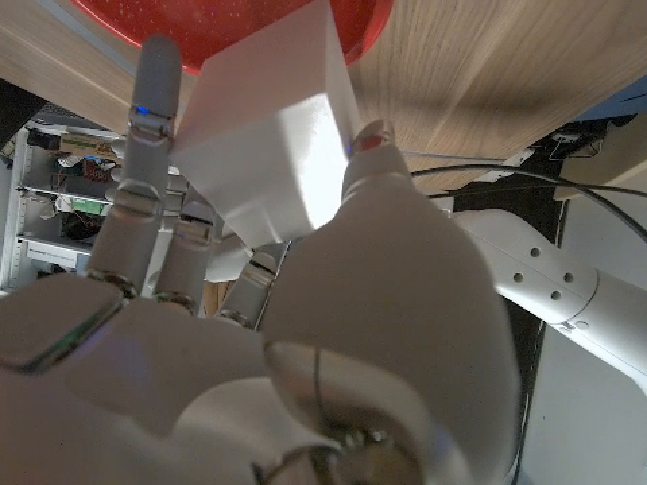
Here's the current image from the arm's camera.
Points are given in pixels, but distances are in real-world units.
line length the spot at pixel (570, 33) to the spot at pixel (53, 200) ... 2.305 m
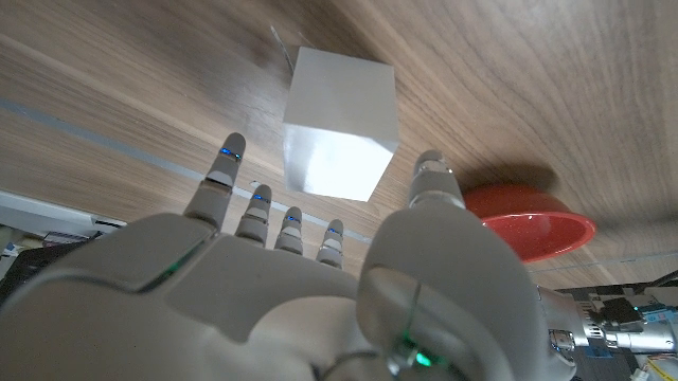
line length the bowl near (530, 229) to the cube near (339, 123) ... 0.306 m
